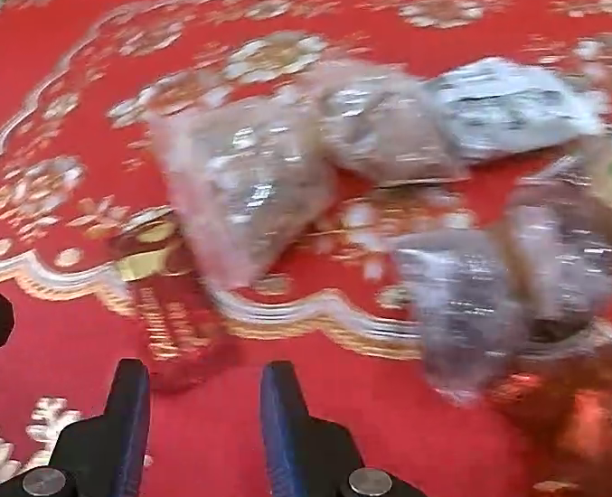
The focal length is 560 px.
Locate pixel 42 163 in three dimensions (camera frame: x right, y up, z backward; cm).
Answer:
(-15.4, 5.1, -30.0)

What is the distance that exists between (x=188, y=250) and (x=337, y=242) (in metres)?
0.060

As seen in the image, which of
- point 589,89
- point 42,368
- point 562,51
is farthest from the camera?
point 562,51

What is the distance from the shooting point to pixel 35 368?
0.209m

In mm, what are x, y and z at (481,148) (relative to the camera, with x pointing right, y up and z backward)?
(72, 39, -215)

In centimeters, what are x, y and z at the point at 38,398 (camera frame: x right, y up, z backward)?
(-10.5, -6.1, -19.9)

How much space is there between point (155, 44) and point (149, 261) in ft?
0.688

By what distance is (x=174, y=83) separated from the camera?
32.1 cm

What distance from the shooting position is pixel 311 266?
21.5cm

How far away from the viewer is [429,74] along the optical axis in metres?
0.275

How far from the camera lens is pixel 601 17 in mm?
279

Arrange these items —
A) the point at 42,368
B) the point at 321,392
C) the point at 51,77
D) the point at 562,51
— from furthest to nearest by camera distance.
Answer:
the point at 51,77 > the point at 562,51 > the point at 42,368 > the point at 321,392

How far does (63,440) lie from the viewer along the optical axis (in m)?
0.088

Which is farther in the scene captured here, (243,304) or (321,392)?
(243,304)

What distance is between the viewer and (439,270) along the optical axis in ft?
0.521

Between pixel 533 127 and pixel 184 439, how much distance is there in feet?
0.585

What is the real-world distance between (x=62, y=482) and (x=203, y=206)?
153mm

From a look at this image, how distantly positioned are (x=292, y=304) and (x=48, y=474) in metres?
0.136

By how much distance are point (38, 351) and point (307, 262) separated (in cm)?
11.9

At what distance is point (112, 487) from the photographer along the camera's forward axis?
0.077 meters

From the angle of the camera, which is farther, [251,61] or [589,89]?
[251,61]

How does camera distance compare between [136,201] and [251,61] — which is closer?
[136,201]

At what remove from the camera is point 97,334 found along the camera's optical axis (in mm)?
214
